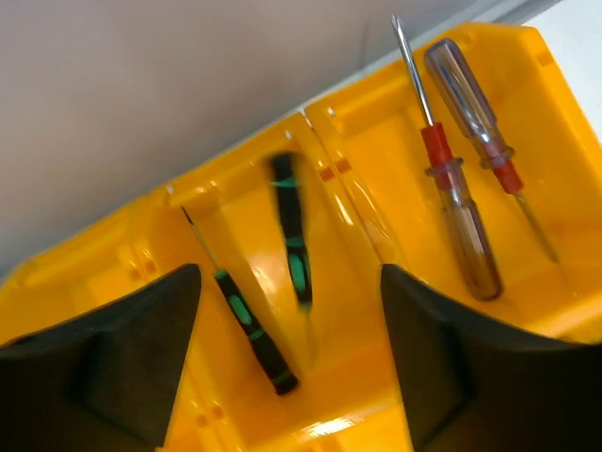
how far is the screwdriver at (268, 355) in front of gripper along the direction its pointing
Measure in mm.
Still 10 mm.
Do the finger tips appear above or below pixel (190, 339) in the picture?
The finger tips appear above pixel (190, 339) in the picture.
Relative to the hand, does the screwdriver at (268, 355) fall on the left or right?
Left, I think.
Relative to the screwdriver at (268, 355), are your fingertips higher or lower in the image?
The fingertips are higher in the image.
